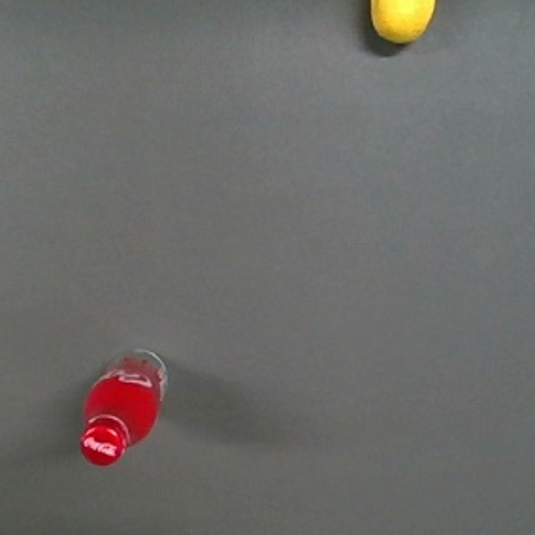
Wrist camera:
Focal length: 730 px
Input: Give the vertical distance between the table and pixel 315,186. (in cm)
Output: 0.0 centimetres
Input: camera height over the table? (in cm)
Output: 62.1 centimetres
